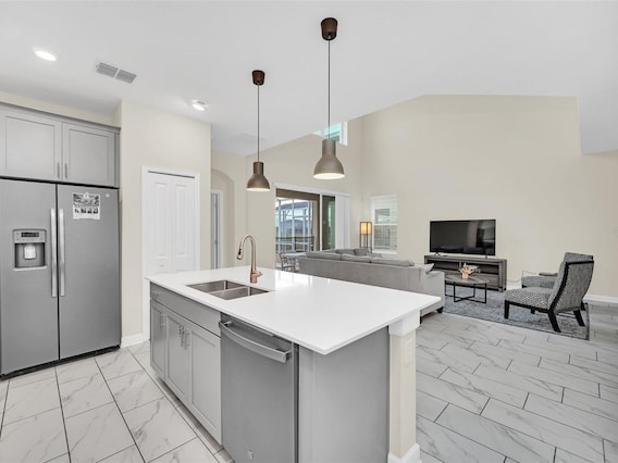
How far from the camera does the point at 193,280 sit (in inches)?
95.1

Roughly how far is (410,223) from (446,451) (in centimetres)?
613

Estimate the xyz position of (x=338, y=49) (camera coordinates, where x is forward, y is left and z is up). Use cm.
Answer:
(235, -23, 145)

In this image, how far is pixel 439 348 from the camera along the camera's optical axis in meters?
3.22

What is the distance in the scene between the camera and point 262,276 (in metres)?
2.66

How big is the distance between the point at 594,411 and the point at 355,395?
201 centimetres

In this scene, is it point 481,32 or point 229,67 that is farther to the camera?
point 229,67

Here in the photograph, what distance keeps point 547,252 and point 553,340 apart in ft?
10.1

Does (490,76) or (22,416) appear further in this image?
(490,76)

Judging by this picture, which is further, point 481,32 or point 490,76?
point 490,76

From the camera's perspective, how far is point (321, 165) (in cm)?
224

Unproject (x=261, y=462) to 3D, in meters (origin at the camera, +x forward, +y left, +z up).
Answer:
(1.40, 0.23, -1.10)

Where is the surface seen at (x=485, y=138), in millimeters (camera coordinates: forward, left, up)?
(6382, -3779, 1992)

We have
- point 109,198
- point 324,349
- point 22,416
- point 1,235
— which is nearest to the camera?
point 324,349

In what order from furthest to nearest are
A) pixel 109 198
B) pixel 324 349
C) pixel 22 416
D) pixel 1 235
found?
1. pixel 109 198
2. pixel 1 235
3. pixel 22 416
4. pixel 324 349

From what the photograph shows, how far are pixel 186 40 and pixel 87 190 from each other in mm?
1797

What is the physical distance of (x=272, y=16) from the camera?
199 cm

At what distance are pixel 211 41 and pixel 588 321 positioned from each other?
18.4 ft

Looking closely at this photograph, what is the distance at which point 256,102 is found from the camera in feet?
11.0

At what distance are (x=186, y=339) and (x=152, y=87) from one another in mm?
2525

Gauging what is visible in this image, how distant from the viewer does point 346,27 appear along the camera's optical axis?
2095mm

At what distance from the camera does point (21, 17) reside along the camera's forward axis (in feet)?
6.53

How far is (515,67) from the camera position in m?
2.51
